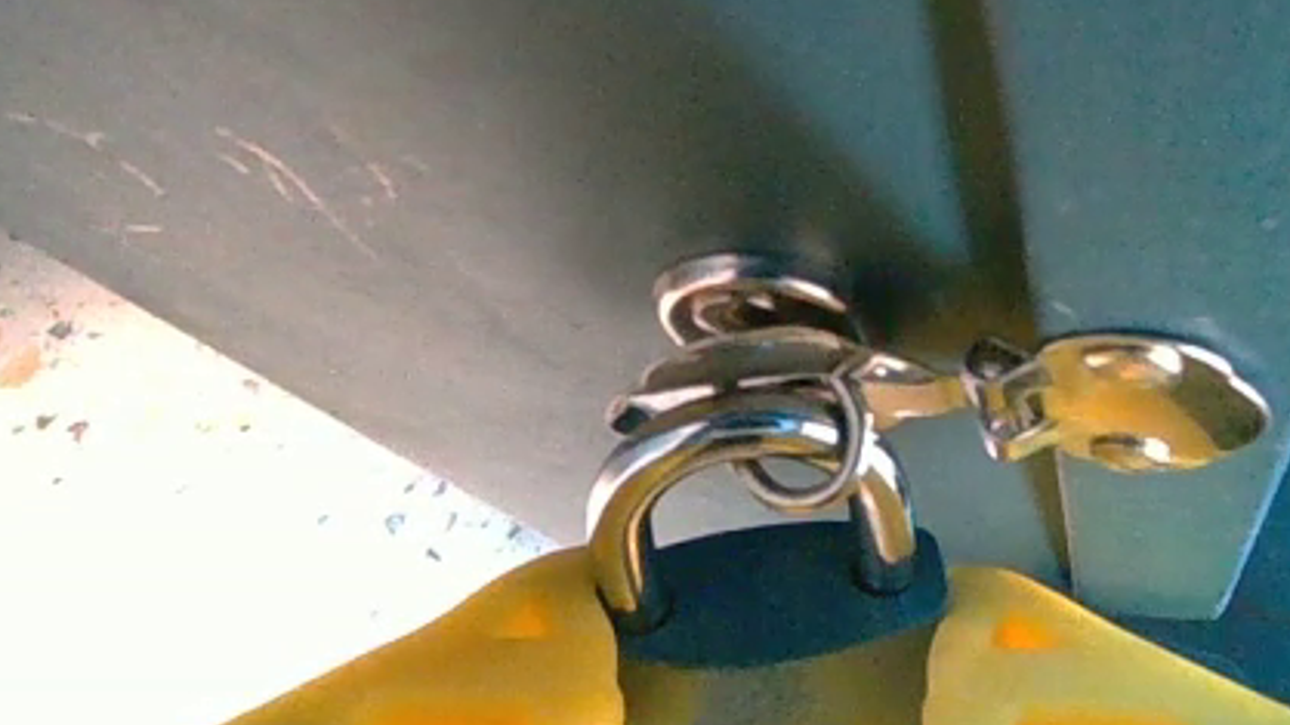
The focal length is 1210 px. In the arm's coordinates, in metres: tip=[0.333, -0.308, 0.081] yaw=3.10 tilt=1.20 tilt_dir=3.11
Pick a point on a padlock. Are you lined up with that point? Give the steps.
Padlock: pixel (773, 643)
Going straight down, the gripper lands at: (123, 433)
Offset right in the image ≈ -0.010 m (measured in the arm's xy plane; from this camera angle, the point appears right of the landing spot)
Offset up in the image ≈ 0.012 m (measured in the arm's xy plane; from this camera angle, the point appears below the landing spot)
Image right, in the arm's axes = (cos(yaw), sin(yaw)) = (cos(3.10), sin(3.10)) = (-0.999, 0.042)
Image up, in the arm's axes = (-sin(yaw), cos(yaw)) = (-0.042, -0.999)
Move = offset right × image right + offset up × image up = -0.010 × (-0.999, 0.042) + 0.012 × (-0.042, -0.999) = (0.009, -0.012) m
New position = tip + move = (0.333, -0.308) + (0.009, -0.012) = (0.342, -0.320) m
Length of the move = √(0.009² + (-0.012)²) = 0.015 m
Lined up (within 0.02 m)? 0.015 < 0.02, so yes
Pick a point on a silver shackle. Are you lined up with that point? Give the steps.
Silver shackle: pixel (751, 427)
Going straight down, the gripper lands at: (123, 433)
Offset right in the image ≈ -0.007 m (measured in the arm's xy plane; from this camera angle, the point appears right of the landing spot)
Offset up in the image ≈ 0.026 m
Image right, in the arm's axes = (cos(yaw), sin(yaw)) = (cos(3.10), sin(3.10)) = (-0.999, 0.042)
Image up, in the arm's axes = (-sin(yaw), cos(yaw)) = (-0.042, -0.999)
Move = offset right × image right + offset up × image up = -0.007 × (-0.999, 0.042) + 0.026 × (-0.042, -0.999) = (0.006, -0.026) m
New position = tip + move = (0.333, -0.308) + (0.006, -0.026) = (0.339, -0.334) m
Length of the move = √(0.006² + (-0.026)²) = 0.027 m
Lined up (within 0.02 m)? 0.027 ≥ 0.02, so no
